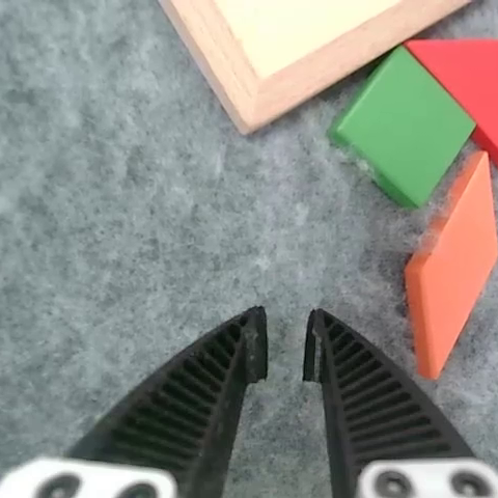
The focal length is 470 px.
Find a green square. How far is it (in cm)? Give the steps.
Position in the image: (407, 125)
Edges: (362, 88), (447, 171)
Span in pixels = √((447 − 362)² + (171 − 88)²) = 119 px
Physical span ≈ 3.5 cm
Distance = focal length × physical span ÷ span in pixels = 470 × 3.5 ÷ 119 = 13.8 cm
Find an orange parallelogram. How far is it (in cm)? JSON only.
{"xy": [451, 260], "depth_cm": 14.1}
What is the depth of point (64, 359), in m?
0.113
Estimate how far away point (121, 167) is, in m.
0.115
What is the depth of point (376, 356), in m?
0.104
